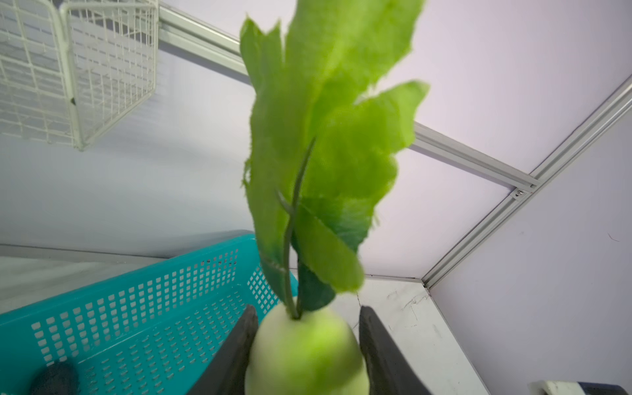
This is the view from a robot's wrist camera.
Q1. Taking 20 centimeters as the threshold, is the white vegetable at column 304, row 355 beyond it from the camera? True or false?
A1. False.

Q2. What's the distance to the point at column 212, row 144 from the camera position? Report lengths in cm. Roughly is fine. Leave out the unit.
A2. 35

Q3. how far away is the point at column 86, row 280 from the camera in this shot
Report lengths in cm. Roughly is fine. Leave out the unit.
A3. 37

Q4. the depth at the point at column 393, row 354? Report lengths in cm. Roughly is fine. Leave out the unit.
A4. 7

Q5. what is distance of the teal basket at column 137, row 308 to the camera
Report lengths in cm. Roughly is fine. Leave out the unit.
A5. 32

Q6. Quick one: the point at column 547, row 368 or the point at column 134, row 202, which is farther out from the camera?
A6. point at column 547, row 368

